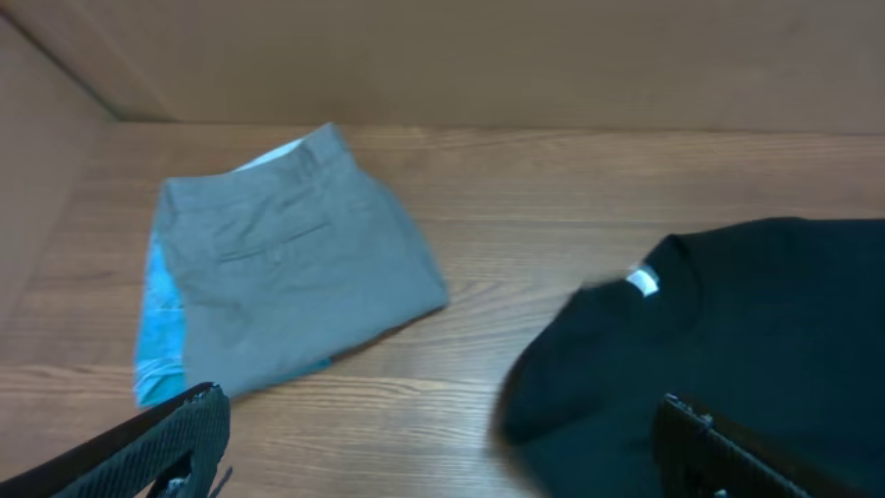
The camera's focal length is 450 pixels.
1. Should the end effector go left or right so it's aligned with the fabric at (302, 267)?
Left.
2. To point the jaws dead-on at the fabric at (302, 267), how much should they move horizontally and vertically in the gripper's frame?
Left by 0.155 m / down by 0.160 m.
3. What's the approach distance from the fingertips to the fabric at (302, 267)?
0.359 m.
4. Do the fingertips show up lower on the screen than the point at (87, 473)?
No.
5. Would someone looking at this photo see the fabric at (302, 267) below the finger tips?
No.
